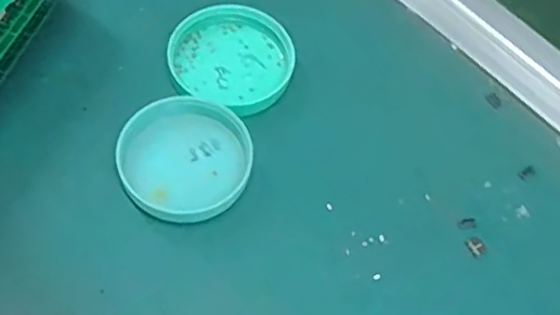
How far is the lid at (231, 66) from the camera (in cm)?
36.1
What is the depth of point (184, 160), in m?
0.317
